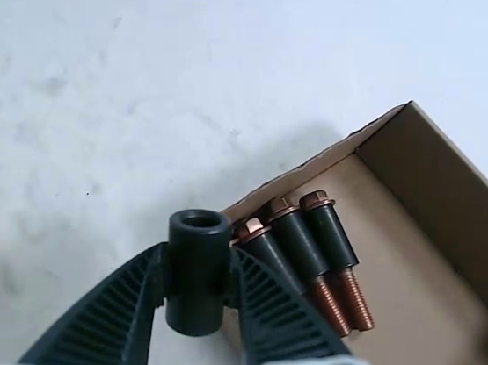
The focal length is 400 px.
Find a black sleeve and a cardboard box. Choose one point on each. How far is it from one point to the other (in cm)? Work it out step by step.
Black sleeve: at (196, 275), depth ≈ 12.4 cm
Cardboard box: at (418, 189), depth ≈ 23.8 cm
Offset across the image ≈ 13.1 cm
Depth offset = 23.8 - 12.4 = 11.4 cm
Total distance = √(offset across the image² + depth offset²) = √(13.1² + 11.4²) = 17.4 cm
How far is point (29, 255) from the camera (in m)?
0.18
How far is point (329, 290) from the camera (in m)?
0.19
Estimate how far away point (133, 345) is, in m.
0.09
